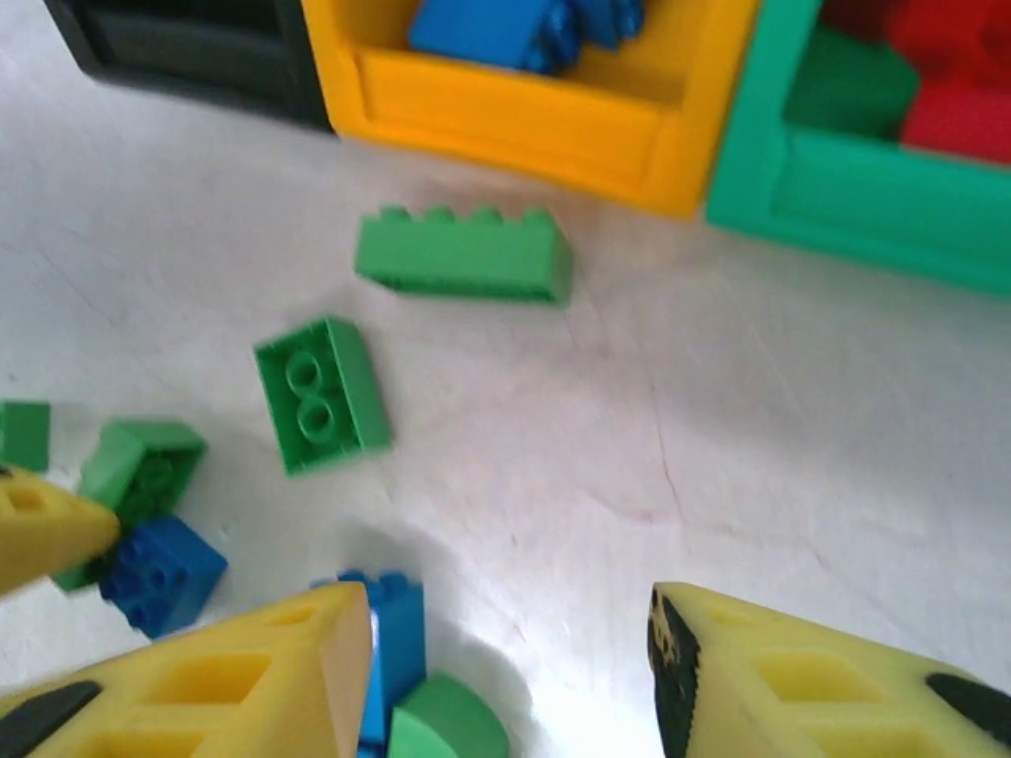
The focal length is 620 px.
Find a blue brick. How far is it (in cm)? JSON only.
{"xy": [163, 577], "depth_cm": 22.5}
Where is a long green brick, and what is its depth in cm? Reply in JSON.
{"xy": [482, 253], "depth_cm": 18.4}
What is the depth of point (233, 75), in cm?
21.0
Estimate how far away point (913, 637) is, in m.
0.171
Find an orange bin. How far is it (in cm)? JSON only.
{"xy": [626, 130], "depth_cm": 16.3}
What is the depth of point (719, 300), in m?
0.193
